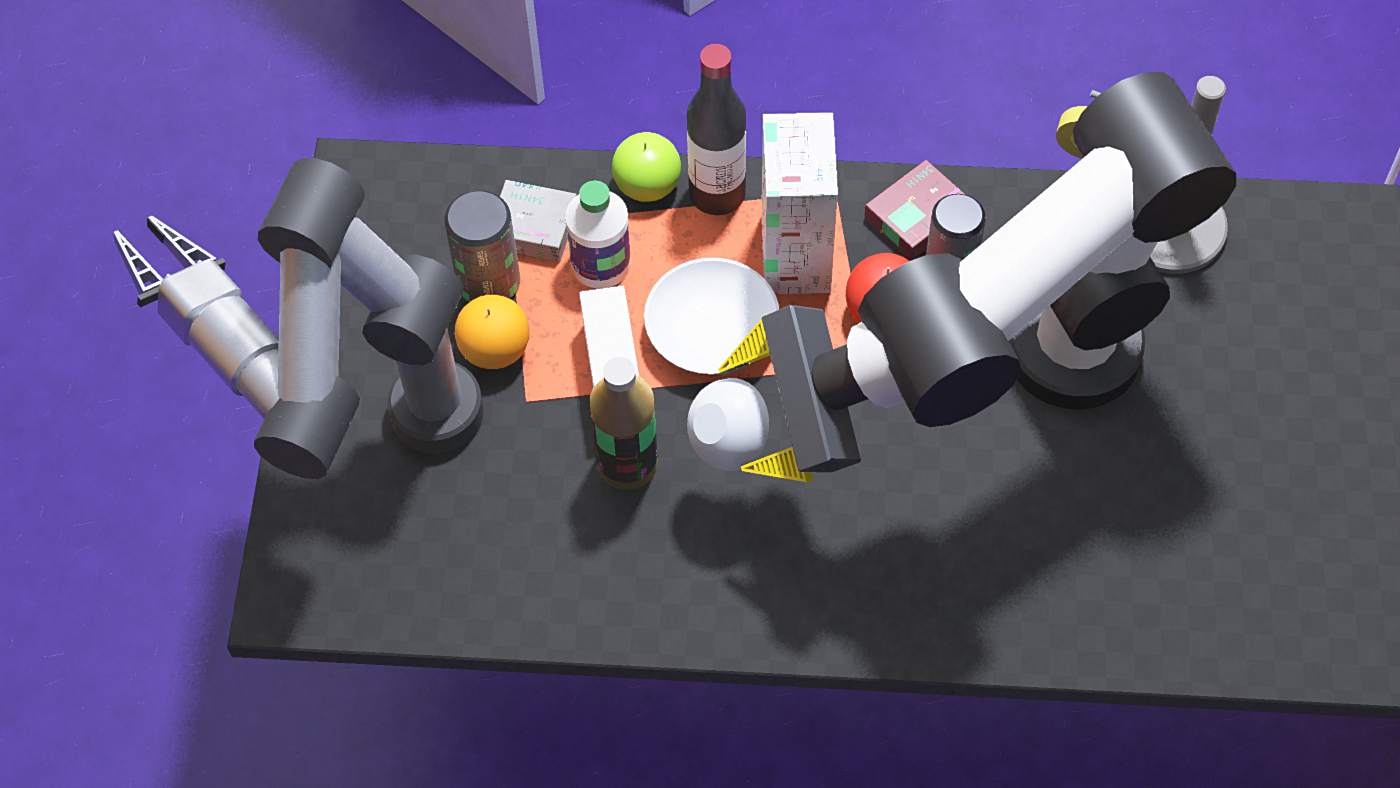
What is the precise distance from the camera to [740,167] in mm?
2360

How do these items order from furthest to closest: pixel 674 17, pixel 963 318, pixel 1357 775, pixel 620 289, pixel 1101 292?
1. pixel 674 17
2. pixel 1357 775
3. pixel 620 289
4. pixel 1101 292
5. pixel 963 318

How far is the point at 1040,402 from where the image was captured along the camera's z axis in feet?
7.55

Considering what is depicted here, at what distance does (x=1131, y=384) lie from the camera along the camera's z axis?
2.30 meters

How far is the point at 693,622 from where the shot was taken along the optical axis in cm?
218.8

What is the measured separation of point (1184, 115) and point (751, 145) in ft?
4.19

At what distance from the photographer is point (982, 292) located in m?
1.99

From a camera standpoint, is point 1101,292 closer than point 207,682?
Yes

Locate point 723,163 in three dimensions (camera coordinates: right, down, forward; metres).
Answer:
(0.024, -0.234, 2.334)

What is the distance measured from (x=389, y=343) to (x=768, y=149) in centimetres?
41.9

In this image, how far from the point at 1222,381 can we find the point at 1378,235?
251 millimetres

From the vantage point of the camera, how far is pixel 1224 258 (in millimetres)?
2382

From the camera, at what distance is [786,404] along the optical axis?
6.809ft

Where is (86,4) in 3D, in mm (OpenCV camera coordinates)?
(-904, -574, 3389)

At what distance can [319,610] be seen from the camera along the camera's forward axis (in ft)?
7.22

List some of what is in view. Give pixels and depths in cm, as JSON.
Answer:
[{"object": "box", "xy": [798, 202], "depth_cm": 222.1}]

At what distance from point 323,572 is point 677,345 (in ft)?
1.38

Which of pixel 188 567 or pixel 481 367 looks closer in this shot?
pixel 481 367
